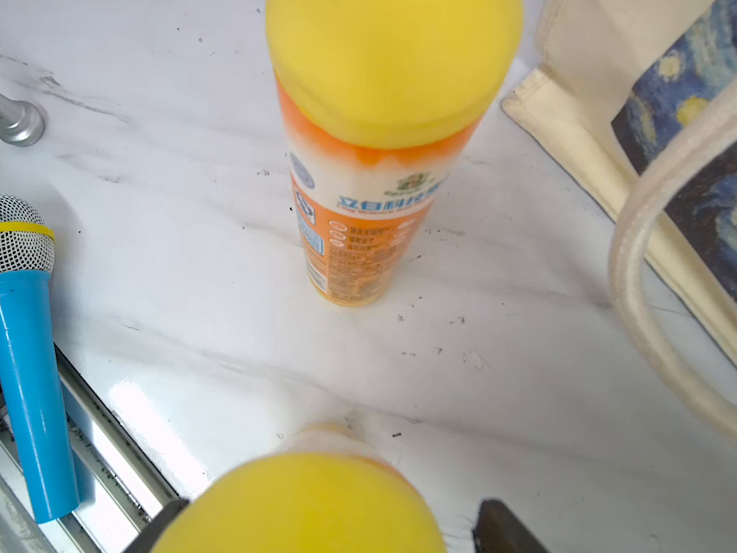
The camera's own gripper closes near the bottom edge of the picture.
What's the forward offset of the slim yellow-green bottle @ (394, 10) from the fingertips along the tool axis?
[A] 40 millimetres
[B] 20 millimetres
B
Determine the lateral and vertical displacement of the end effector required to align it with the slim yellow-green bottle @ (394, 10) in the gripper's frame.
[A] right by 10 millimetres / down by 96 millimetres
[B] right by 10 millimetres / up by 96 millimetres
B
